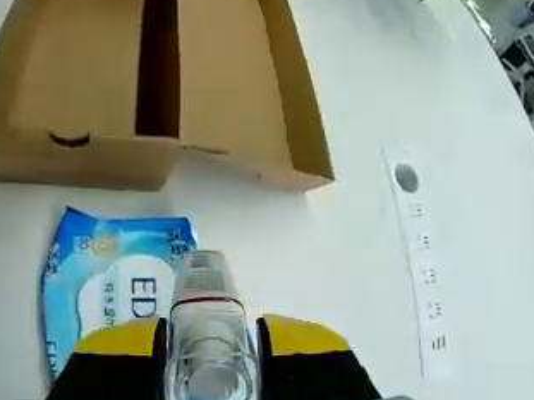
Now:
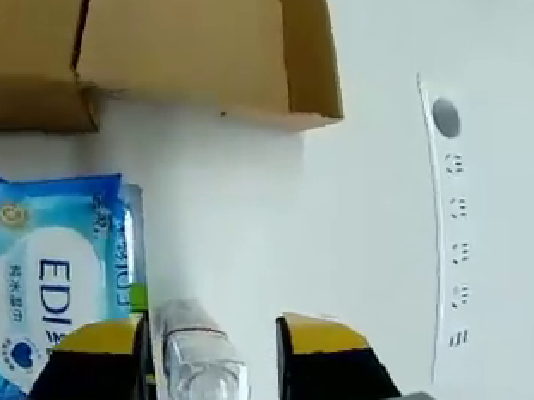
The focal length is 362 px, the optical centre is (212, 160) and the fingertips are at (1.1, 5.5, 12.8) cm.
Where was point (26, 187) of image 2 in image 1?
[116, 224]
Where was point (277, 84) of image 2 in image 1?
[284, 153]
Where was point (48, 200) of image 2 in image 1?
[132, 234]
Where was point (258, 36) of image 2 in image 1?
[268, 121]
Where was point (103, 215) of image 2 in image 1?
[178, 245]
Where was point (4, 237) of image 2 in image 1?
[97, 262]
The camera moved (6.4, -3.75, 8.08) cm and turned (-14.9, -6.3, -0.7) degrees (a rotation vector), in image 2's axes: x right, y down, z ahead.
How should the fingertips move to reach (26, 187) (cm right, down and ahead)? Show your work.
In image 1: (116, 224)
Lens distortion: too large to triangulate
Depth by eye ≈ 18.1 cm
Right of the camera ≈ -10.3 cm
Down from the camera ≈ 1.5 cm
Offset = (right, down, depth) − fingertips = (-10.3, 1.5, 18.1) − (1.1, 5.5, 12.8) = (-11.4, -4.0, 5.3) cm
Would the fingertips close on that exact spot? no
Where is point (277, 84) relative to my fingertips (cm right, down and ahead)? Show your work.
In image 1: (284, 153)
Lens distortion: small
Without the rotation = (284, 153) rotated by (14.9, 6.3, 0.7) degrees = (331, 56)
Shift in x = 331 − 277 = 54 px
Pixels from centre = 331 − 212 = 119 px
Depth = (focal length × move right − pixels from centre × move ahead) ÷ shift = (362 × 6.4 − 119 × 8.08) ÷ 54 = (2316.8 − 961.52) ÷ 54 = 1355.28 ÷ 54 = 25.1 cm
Right of the camera = (x − centre x) × depth ÷ focal length = (277 − 212) × 25.1 ÷ 362 = 4.5 cm
Down from the camera = (y − centre y) × depth ÷ focal length = (84 − 160) × 25.1 ÷ 362 = -5.3 cm
Offset = (right, down, depth) − fingertips = (4.5, -5.3, 25.1) − (1.1, 5.5, 12.8) = (3.4, -10.8, 12.3) cm
Would the fingertips close on that exact spot? no
